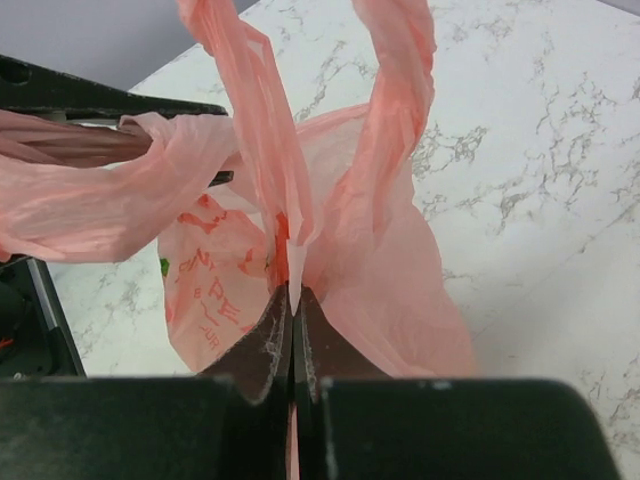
depth to point (115, 307): 47.2 cm
spatial distance point (410, 473) to point (581, 123): 50.7 cm
closer one (point (283, 146), point (410, 473)): point (410, 473)
point (621, 212) distance to camera: 39.7 cm
